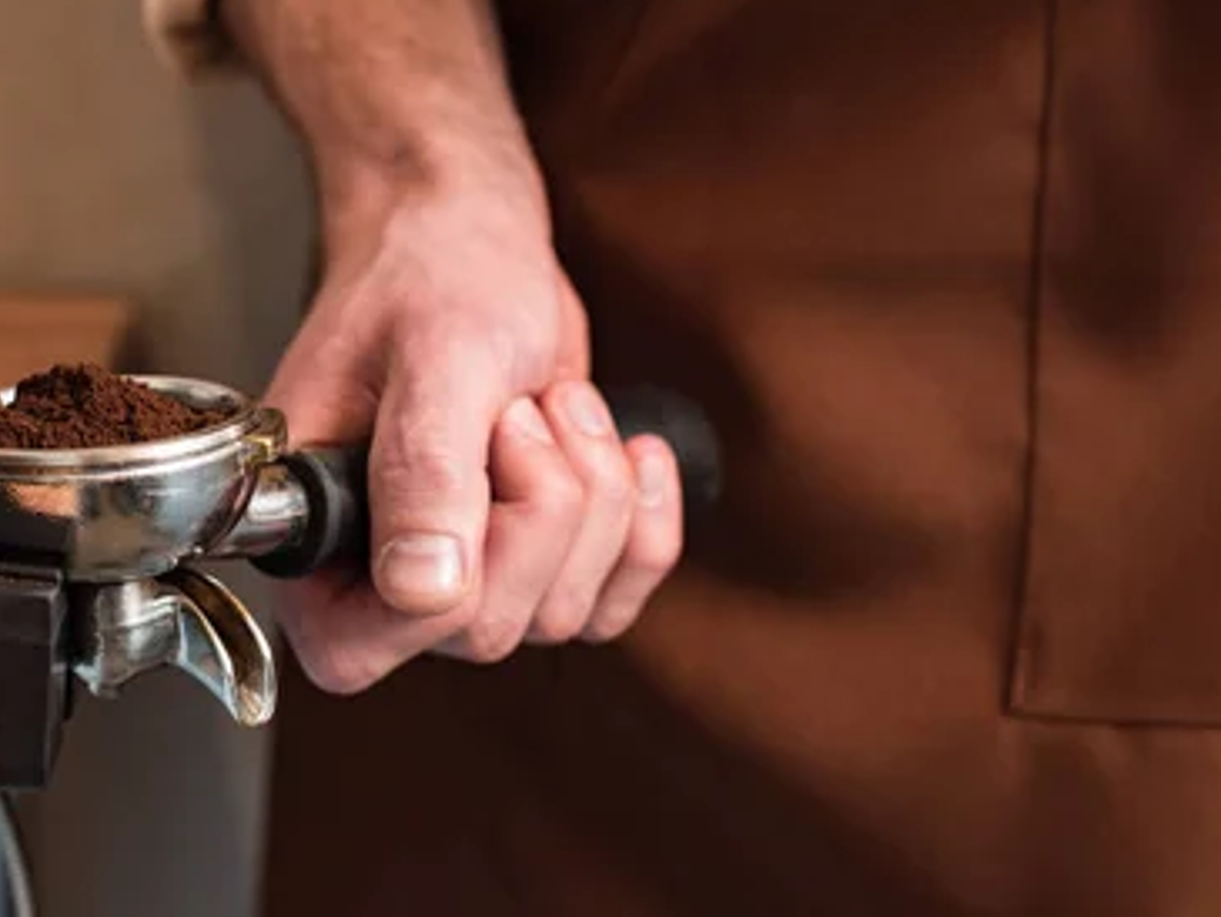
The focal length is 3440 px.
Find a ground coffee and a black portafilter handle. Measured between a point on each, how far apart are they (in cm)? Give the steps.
Ground coffee: pixel (71, 413), depth ≈ 68.8 cm
Black portafilter handle: pixel (352, 493), depth ≈ 74.8 cm
Gap across the image ≈ 5.8 cm
Depth gap = 74.8 - 68.8 = 6.0 cm
Straight-line distance = √(gap across the image² + depth gap²) = √(5.8² + 6.0²) = 8.3 cm
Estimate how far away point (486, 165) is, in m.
0.873
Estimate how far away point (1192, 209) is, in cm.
86.2
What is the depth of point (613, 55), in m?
0.918
